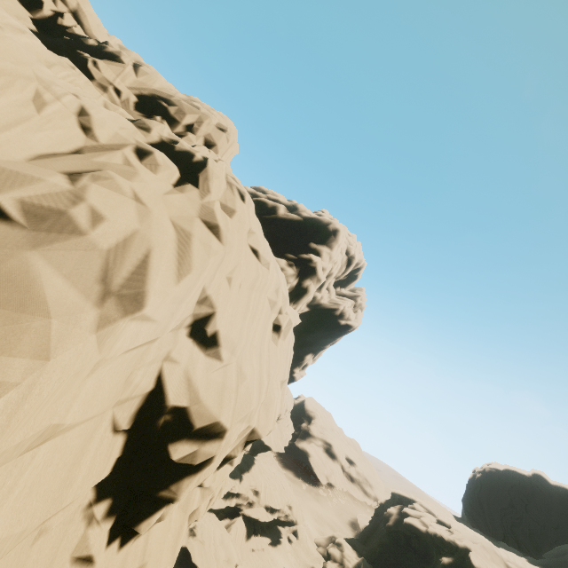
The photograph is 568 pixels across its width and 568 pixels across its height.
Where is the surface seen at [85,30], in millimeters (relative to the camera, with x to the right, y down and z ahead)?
(-14591, -18638, 20891)

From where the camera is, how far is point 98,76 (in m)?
15.9

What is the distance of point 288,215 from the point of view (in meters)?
32.3

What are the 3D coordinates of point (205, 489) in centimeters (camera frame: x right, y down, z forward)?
(-308, 807, 1115)

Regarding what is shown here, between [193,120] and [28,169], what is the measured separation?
14.2 metres

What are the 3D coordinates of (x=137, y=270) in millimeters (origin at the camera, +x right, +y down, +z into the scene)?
(-3477, -326, 6723)

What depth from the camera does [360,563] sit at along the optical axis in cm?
3628

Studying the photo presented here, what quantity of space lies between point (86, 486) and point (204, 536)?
34.5 meters

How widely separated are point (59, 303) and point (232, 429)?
6891 millimetres

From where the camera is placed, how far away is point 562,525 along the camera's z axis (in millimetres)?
41688

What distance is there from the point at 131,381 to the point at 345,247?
34886 millimetres

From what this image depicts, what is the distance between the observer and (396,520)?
137ft

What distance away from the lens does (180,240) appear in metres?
8.38

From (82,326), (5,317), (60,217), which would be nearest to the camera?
(5,317)

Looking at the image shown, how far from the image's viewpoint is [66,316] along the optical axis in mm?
5203

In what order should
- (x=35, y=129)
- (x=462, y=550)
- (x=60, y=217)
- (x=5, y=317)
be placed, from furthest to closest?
(x=462, y=550), (x=35, y=129), (x=60, y=217), (x=5, y=317)

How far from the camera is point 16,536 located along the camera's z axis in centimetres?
509

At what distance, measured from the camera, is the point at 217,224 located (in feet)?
33.2

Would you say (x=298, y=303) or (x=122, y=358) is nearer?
(x=122, y=358)

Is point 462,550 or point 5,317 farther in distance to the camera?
point 462,550

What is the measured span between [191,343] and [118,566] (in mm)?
6238

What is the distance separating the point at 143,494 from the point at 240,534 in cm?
4329
